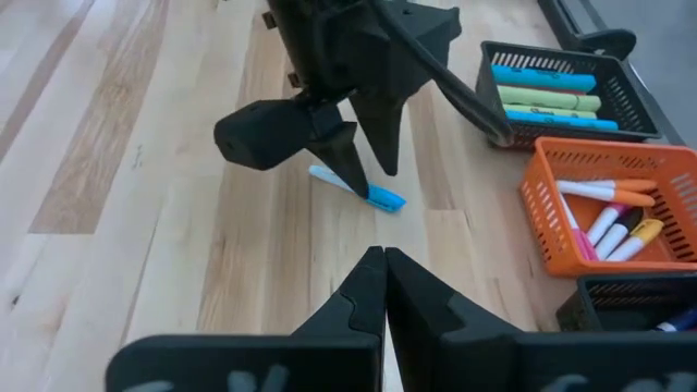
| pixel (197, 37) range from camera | 38.8 centimeters |
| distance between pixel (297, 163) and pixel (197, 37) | 20.2 centimeters |
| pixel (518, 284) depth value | 28.4 centimeters |
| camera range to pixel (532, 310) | 27.4 centimeters |
